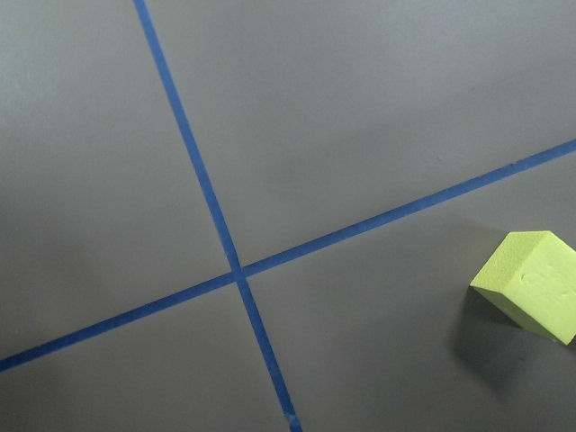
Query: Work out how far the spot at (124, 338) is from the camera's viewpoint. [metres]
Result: approx. 0.371 metres
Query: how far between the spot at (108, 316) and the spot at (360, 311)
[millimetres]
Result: approx. 224 millimetres
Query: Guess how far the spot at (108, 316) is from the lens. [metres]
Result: approx. 0.373 metres
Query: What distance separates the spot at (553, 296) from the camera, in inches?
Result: approx. 12.2 inches
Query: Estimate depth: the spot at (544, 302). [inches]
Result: approx. 12.1 inches
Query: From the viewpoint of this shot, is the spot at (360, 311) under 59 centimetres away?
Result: yes
